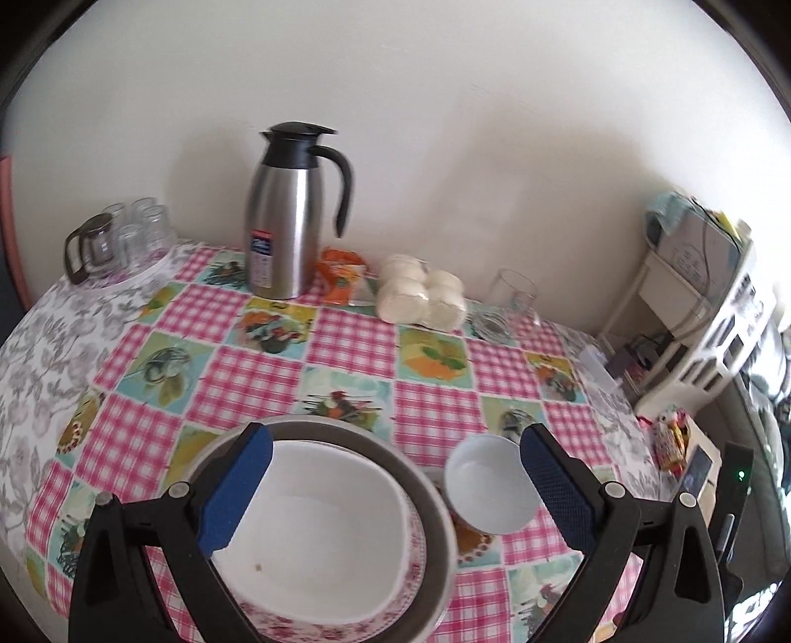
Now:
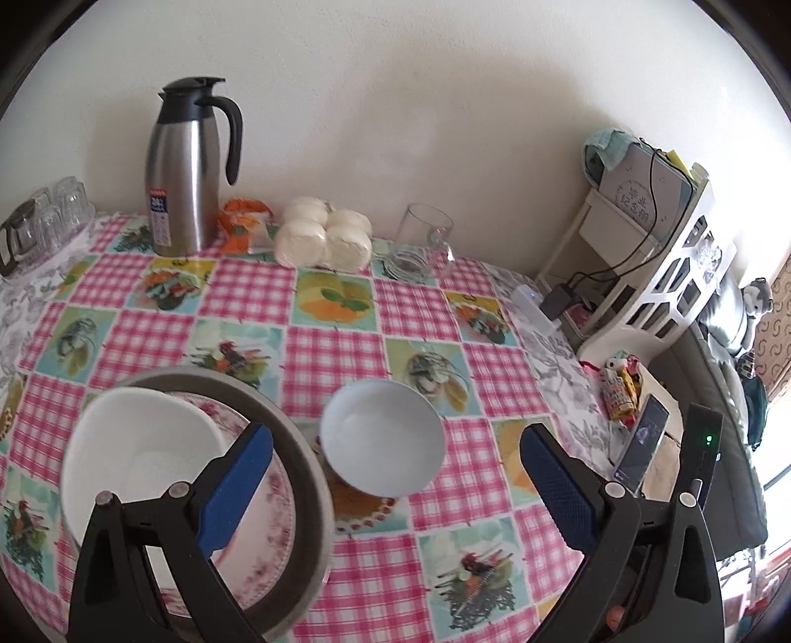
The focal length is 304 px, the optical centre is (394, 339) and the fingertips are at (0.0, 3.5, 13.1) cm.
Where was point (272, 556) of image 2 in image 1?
[402, 587]
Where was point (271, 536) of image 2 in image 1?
[403, 570]
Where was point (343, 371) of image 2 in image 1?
[447, 424]
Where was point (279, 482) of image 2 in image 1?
[412, 523]
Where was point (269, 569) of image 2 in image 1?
[399, 598]
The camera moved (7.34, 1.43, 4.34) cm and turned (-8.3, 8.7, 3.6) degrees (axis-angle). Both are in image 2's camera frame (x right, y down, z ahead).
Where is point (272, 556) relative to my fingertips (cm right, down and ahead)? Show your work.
In image 1: (402, 587)
Lens distortion: too large to triangulate
Estimated depth ≈ 16.3 cm
Right of the camera ≈ -8.7 cm
Down from the camera ≈ 15.4 cm
Offset = (right, down, depth) − fingertips = (-8.7, 15.4, 16.3) − (0.0, 3.5, 13.1) = (-8.7, 11.9, 3.2) cm
Would closing now pinch that exact spot? no
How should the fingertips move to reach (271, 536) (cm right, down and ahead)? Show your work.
In image 1: (403, 570)
Lens distortion: too large to triangulate
Estimated depth ≈ 17.6 cm
Right of the camera ≈ -9.1 cm
Down from the camera ≈ 14.5 cm
Offset = (right, down, depth) − fingertips = (-9.1, 14.5, 17.6) − (0.0, 3.5, 13.1) = (-9.1, 11.0, 4.5) cm
Would closing now pinch that exact spot? no
